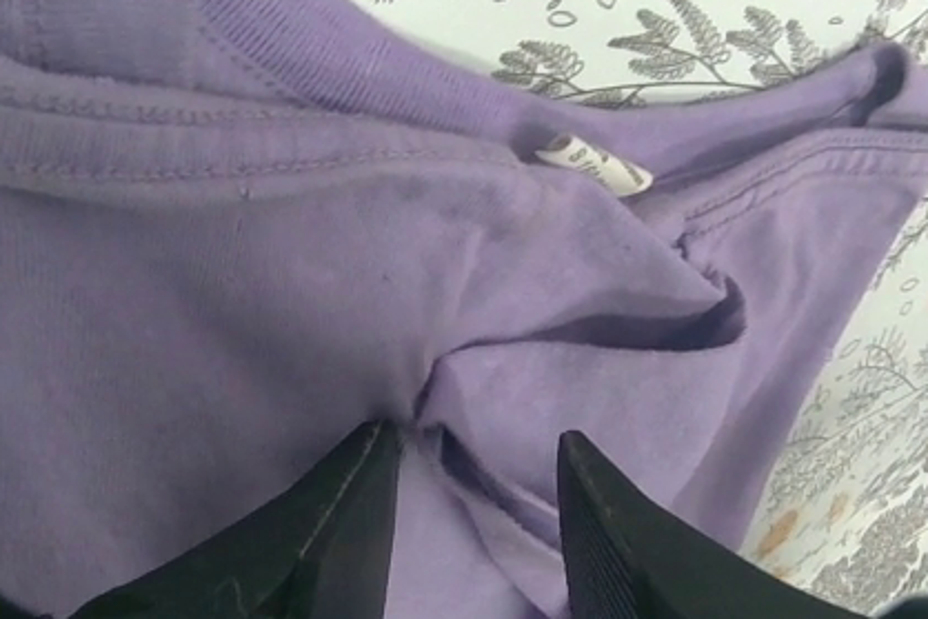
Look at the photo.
Prompt: The lilac t-shirt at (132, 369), left of the hand or right of it? Answer in JSON.
Response: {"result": "left"}

Prompt: To get my fingers lined up with the small white label, which way and how far do I move sideways in centimeters? Answer in JSON. Use signs: + is right.
Response: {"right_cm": 2.7}

Prompt: how far do I still have to push forward to be even with the small white label
Report lengths in centimeters. Answer in JSON.
Response: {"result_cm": 4.0}

